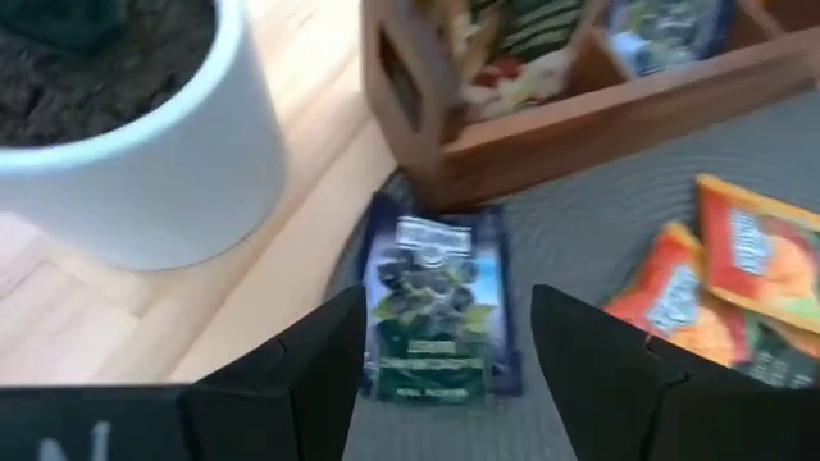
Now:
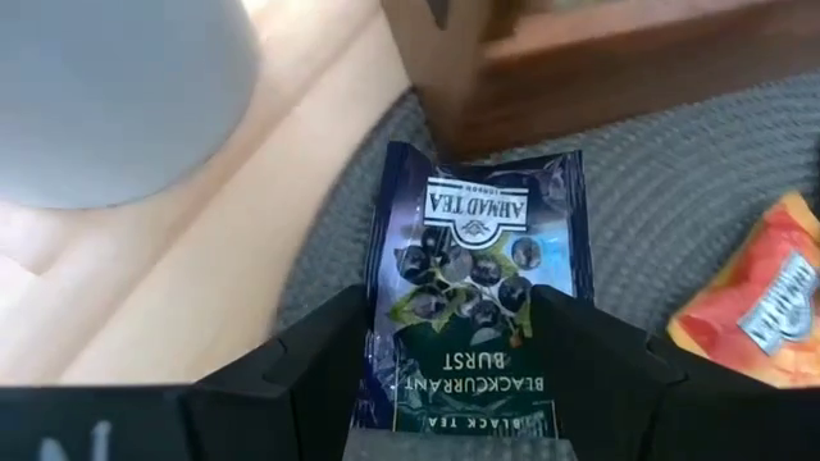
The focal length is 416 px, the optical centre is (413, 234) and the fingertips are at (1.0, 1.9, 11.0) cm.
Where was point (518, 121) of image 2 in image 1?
[473, 186]
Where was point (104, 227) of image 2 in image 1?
[186, 280]
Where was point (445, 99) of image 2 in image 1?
[422, 173]
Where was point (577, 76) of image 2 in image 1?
[506, 156]
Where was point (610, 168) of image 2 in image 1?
[545, 213]
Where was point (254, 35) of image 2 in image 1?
[284, 139]
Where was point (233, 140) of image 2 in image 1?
[274, 213]
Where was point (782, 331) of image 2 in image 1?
[675, 319]
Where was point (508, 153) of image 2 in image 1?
[468, 207]
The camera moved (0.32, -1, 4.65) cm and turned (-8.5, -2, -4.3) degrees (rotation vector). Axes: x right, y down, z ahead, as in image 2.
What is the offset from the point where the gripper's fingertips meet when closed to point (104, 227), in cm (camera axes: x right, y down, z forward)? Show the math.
In image 1: (186, 280)
Lens distortion: small
Corrected for the turn = (186, 280) rotated by (8.5, 2, 4.3) degrees = (205, 202)
Shift in x = 205 - 104 = 101 px
Pixels from centre = 205 - 413 = -208 px
Depth = (focal length · move right - pixels from centre · move ahead) / shift = (416 · 0.32 - (-208) · 4.65) / 101 = (133.12 - (-967.2)) / 101 = 1100.32 / 101 = 10.9 cm
Right of the camera = (x - centre x) · depth / focal length = (104 - 413) · 10.9 / 416 = -8.1 cm
Down from the camera = (y - centre y) · depth / focal length = (227 - 234) · 10.9 / 416 = -0.2 cm
Offset = (right, down, depth) - fingertips = (-8.1, -0.2, 10.9) - (1.0, 1.9, 11.0) = (-9.1, -2.1, -0.1) cm
Between the fingers? no
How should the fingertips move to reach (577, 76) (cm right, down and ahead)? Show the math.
In image 1: (506, 156)
Lens distortion: small
Corrected for the turn = (506, 156) rotated by (8.5, 2, 4.3) degrees = (534, 97)
Shift in x = 534 - 577 = -43 px
Pixels from centre = 534 - 413 = 121 px
Depth = (focal length · move right - pixels from centre · move ahead) / shift = (416 · 0.32 - 121 · 4.65) / (-43) = (133.12 - 562.65) / (-43) = -429.53 / (-43) = 10.0 cm
Right of the camera = (x - centre x) · depth / focal length = (577 - 413) · 10.0 / 416 = 3.9 cm
Down from the camera = (y - centre y) · depth / focal length = (76 - 234) · 10.0 / 416 = -3.8 cm
Offset = (right, down, depth) - fingertips = (3.9, -3.8, 10.0) - (1.0, 1.9, 11.0) = (2.9, -5.7, -1.0) cm
Between the fingers? no
